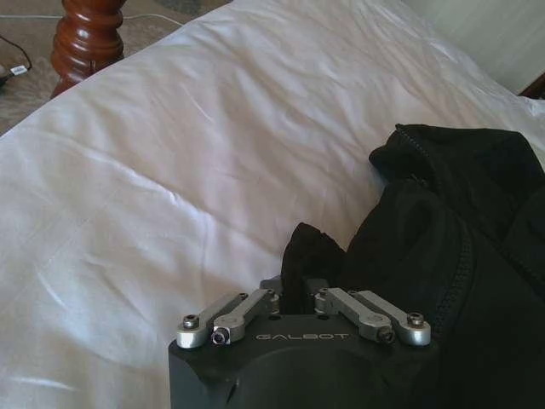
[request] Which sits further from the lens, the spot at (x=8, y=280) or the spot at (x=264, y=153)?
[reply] The spot at (x=264, y=153).
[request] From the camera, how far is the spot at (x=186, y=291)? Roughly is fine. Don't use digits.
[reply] Twenty centimetres.
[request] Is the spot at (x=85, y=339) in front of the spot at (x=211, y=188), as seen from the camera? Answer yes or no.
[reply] Yes.
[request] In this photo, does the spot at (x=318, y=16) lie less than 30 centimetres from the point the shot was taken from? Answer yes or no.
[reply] No.
